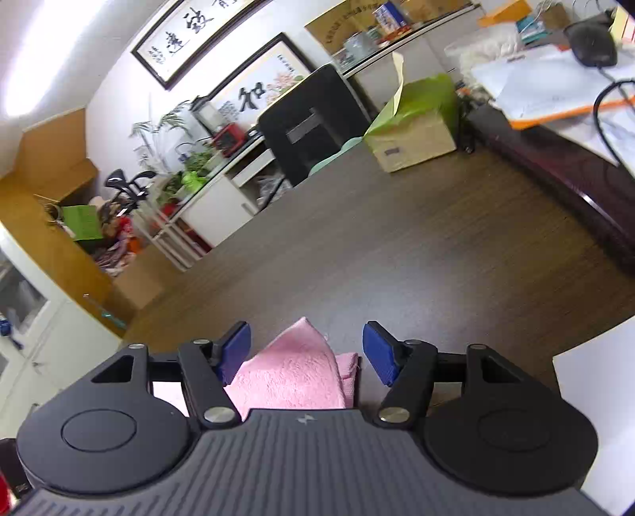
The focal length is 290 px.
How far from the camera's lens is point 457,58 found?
24.8 cm

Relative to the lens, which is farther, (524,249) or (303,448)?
(524,249)

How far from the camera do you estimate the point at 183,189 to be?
1568 mm

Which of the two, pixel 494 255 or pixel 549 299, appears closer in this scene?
pixel 549 299

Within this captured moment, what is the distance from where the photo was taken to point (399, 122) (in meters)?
0.24

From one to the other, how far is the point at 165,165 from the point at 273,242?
1849 millimetres

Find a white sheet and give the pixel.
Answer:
[595, 397]

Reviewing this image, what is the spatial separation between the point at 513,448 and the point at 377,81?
141.0 cm

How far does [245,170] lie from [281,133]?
0.48 metres

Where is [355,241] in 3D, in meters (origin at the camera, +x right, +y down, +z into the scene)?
(0.038, -0.016, 0.241)

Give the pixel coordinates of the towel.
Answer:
[293,373]

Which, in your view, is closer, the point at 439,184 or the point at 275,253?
the point at 439,184

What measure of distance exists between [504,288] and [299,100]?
3.082 feet

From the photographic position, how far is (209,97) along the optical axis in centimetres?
164.8

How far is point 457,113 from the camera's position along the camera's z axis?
23.7cm

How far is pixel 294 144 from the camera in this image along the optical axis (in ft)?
3.33

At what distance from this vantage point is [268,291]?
0.28m

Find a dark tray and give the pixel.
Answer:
(556, 167)

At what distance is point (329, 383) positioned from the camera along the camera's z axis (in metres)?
0.14

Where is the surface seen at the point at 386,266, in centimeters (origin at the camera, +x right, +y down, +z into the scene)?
(5.2, 0.3, 19.3)
